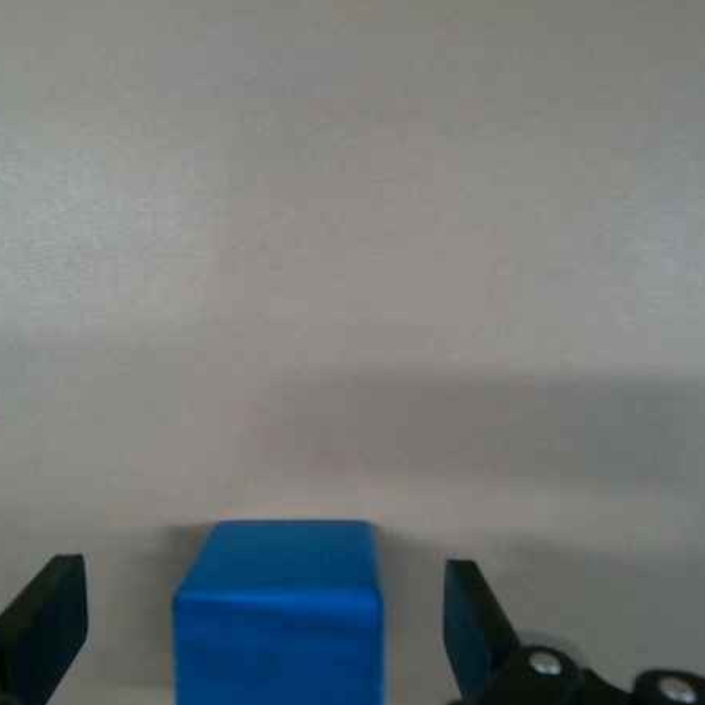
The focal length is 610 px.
**Check the distance from my fingertips to the small bright blue matte cube at (278, 622). Give it in inches. Round it.**
approx 1in

